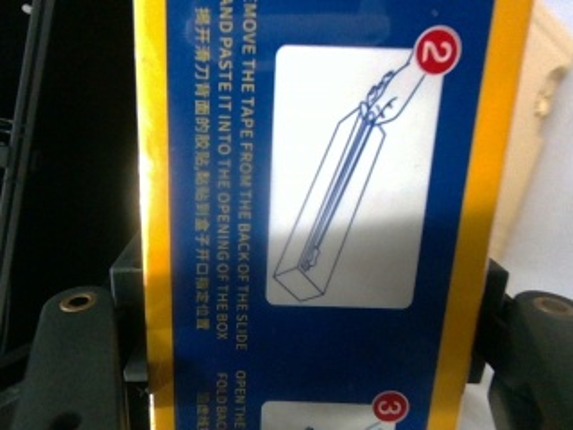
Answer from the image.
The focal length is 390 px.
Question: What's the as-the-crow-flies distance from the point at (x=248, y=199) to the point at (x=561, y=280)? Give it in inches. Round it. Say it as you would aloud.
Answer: Eleven inches.

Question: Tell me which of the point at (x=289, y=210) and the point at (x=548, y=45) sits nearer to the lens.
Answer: The point at (x=289, y=210).

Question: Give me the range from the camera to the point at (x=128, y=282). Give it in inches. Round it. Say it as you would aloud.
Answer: Three inches.

